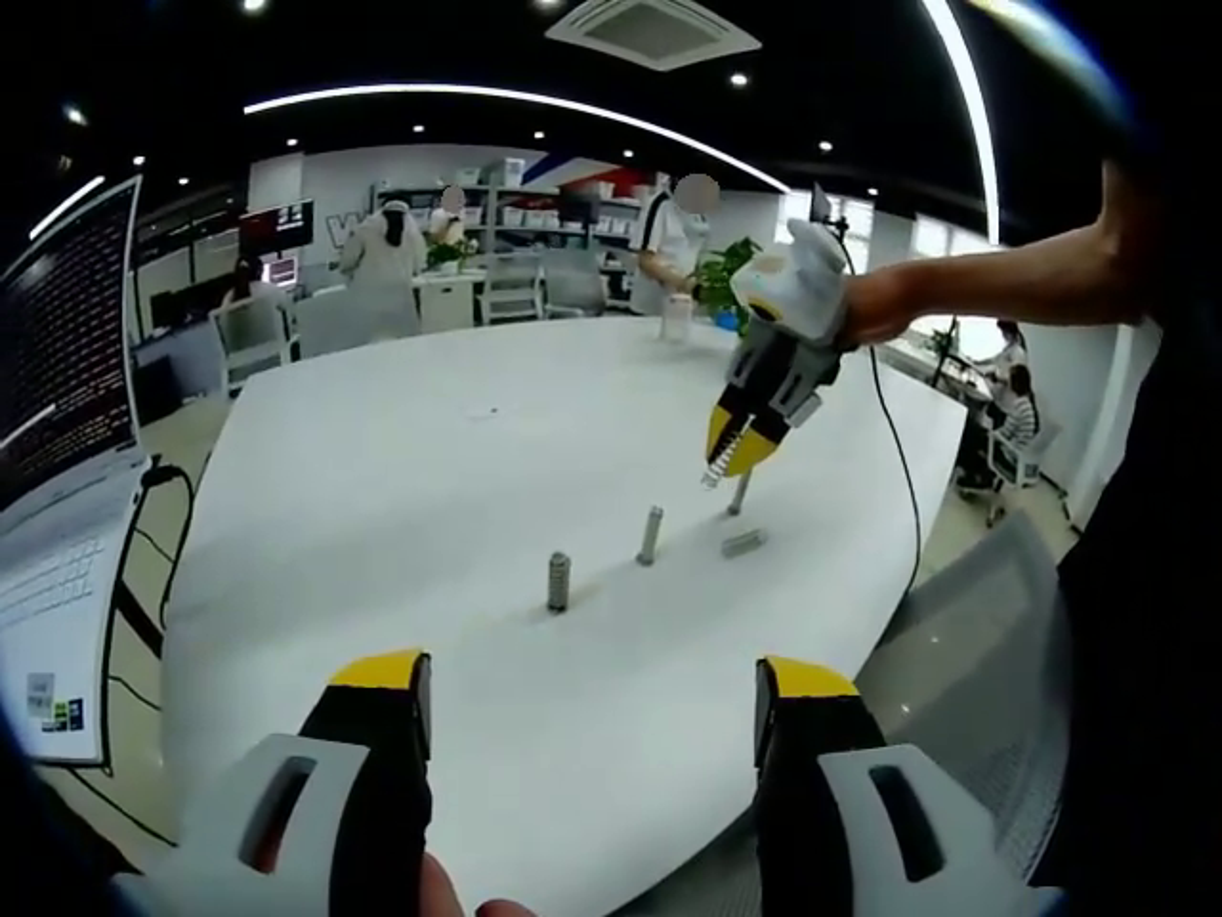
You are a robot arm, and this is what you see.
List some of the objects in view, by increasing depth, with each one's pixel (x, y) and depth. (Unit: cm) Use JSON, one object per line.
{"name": "metal cylinder", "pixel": [560, 564], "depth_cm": 28.1}
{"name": "metal cylinder", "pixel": [646, 556], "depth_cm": 36.0}
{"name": "metal cylinder", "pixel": [732, 547], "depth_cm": 38.6}
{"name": "green potted plant", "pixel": [716, 270], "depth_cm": 81.9}
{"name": "gray mesh chair", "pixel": [340, 319], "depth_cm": 99.5}
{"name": "clear plastic jar", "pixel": [676, 316], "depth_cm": 105.2}
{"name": "gray mesh chair", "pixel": [573, 279], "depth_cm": 236.1}
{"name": "gray mesh chair", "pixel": [512, 279], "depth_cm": 281.3}
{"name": "green potted plant", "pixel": [451, 256], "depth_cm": 307.6}

